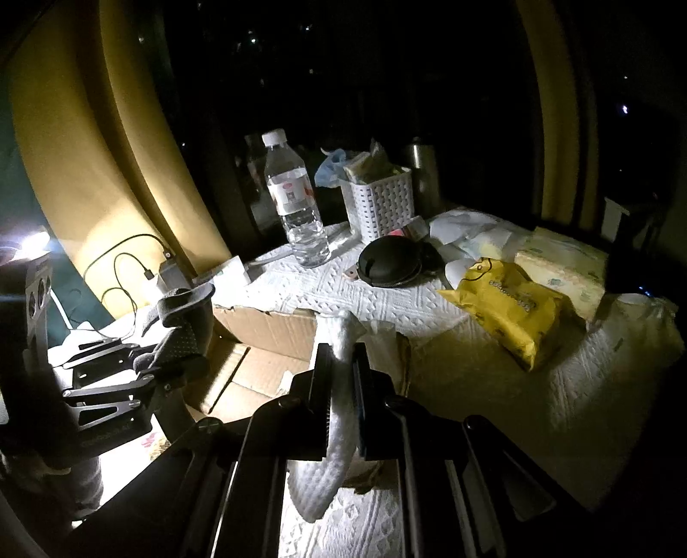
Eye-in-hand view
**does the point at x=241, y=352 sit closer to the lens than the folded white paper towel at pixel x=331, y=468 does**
nope

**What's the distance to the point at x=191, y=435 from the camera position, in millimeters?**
62 mm or so.

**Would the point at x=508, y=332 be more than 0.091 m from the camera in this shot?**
yep

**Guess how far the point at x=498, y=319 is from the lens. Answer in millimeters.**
It's 223 mm away.

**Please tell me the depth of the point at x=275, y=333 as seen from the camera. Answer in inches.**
10.8 in or so.

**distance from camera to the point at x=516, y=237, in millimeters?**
About 307 mm.

